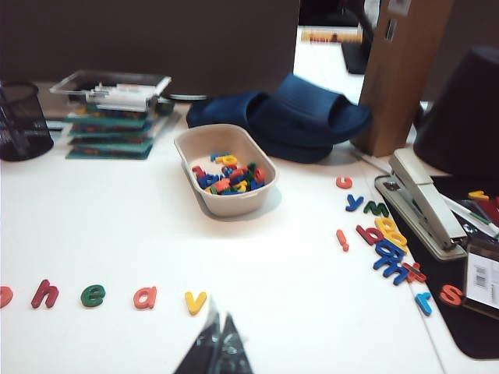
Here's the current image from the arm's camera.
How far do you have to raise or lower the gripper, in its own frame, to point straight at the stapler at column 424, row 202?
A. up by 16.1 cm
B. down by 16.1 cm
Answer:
B. down by 16.1 cm
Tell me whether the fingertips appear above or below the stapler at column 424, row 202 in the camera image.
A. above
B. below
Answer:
B. below
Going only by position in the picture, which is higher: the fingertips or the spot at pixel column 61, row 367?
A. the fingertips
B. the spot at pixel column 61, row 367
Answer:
A. the fingertips
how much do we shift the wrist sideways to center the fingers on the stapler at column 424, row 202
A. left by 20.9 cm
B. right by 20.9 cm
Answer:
B. right by 20.9 cm
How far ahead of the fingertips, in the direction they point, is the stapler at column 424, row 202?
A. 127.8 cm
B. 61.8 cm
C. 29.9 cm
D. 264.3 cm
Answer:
C. 29.9 cm
